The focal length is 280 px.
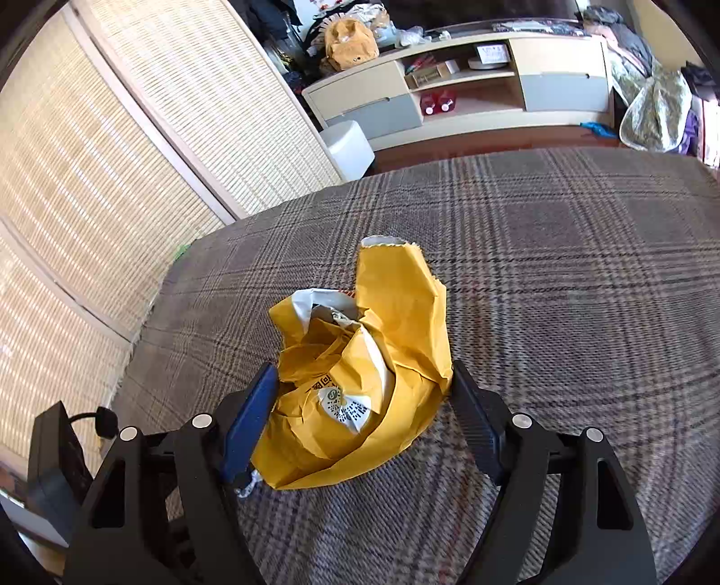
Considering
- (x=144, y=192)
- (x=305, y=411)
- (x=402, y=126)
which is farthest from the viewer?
(x=402, y=126)

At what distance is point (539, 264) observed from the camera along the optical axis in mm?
167

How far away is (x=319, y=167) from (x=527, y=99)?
3.124 ft

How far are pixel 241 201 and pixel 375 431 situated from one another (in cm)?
71.1

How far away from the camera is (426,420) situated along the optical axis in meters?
0.102

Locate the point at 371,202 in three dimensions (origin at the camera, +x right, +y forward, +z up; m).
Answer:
(0.014, 0.299, 0.105)

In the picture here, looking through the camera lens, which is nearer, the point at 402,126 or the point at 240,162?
the point at 240,162

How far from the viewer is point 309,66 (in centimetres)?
111.7

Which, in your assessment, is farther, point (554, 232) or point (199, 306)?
point (199, 306)

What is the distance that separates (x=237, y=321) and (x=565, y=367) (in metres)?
0.299

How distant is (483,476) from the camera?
0.113 metres

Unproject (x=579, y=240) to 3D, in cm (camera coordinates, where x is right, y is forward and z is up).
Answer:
(16.8, 15.9, 4.3)

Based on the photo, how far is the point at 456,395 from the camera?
9.9 centimetres

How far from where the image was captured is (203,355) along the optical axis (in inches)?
11.02

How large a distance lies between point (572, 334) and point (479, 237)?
107mm

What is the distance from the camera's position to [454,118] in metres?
1.025

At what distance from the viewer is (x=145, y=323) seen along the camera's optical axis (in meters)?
0.443

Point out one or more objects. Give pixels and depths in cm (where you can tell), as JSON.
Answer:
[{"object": "white stool", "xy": [347, 144], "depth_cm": 100.0}, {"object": "crumpled yellow paper bag", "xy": [360, 383], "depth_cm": 9.1}, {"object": "woven screen", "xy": [135, 158]}]
